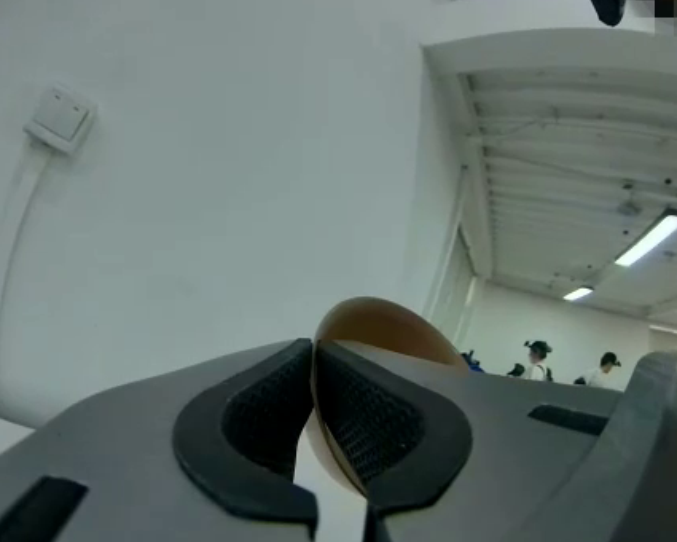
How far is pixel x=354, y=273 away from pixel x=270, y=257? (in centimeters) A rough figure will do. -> 38 cm
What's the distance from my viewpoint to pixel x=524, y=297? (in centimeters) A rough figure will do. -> 425 cm
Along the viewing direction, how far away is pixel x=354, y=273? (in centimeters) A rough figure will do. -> 86 cm
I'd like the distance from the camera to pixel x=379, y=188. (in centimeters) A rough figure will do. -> 85 cm
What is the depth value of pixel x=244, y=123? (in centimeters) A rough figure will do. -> 40 cm
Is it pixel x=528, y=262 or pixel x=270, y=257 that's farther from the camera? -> Pixel x=528, y=262
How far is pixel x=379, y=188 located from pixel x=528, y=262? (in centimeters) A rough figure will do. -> 407 cm
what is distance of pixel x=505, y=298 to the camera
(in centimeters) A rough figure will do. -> 444 cm
